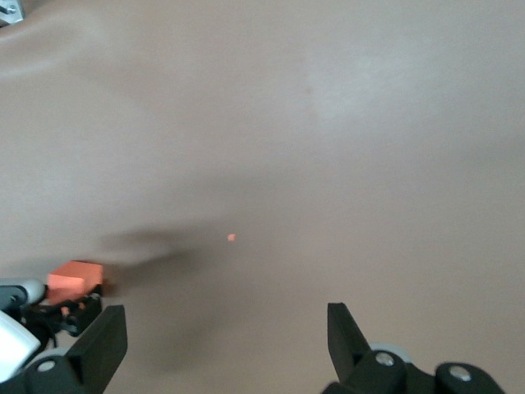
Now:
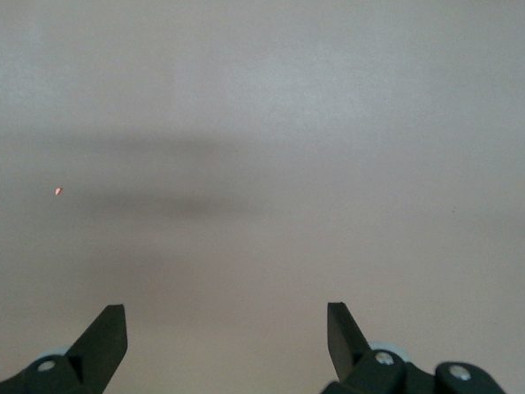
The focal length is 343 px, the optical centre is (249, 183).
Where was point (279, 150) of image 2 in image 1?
[439, 126]
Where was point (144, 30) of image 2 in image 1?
[272, 59]
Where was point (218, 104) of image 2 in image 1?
[363, 103]
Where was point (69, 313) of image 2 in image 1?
[272, 357]
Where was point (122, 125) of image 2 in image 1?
[275, 155]
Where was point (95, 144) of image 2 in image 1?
[254, 183]
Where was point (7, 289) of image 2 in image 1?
[207, 349]
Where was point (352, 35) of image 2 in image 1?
out of view
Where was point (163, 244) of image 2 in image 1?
[347, 260]
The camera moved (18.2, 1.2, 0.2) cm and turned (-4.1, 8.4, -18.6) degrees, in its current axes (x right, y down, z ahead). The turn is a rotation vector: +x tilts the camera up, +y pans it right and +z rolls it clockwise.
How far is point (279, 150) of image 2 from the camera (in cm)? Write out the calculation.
Same point in image 1: (439, 126)
Lens distortion: small
With the camera's turn undone = (439, 126) rotated by (4.1, -8.4, 18.6) degrees = (391, 158)
Disparity in x = 391 − 279 = 112 px
Pixels from centre = 391 − 249 = 142 px
Depth = (focal length × move right − pixels from centre × move ahead) ÷ disparity = (343 × 18.2 − 142 × 0.2) ÷ 112 = (6242.6 − 28.4) ÷ 112 = 6214.2 ÷ 112 = 55.5 cm
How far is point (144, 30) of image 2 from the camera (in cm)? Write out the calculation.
Same point in image 1: (272, 59)
Lens distortion: small
With the camera's turn undone = (272, 59) rotated by (4.1, -8.4, 18.6) degrees = (266, 38)
Disparity in x = 266 − 144 = 122 px
Pixels from centre = 266 − 249 = 17 px
Depth = (focal length × move right − pixels from centre × move ahead) ÷ disparity = (343 × 18.2 − 17 × 0.2) ÷ 122 = (6242.6 − 3.4) ÷ 122 = 6239.2 ÷ 122 = 51.1 cm
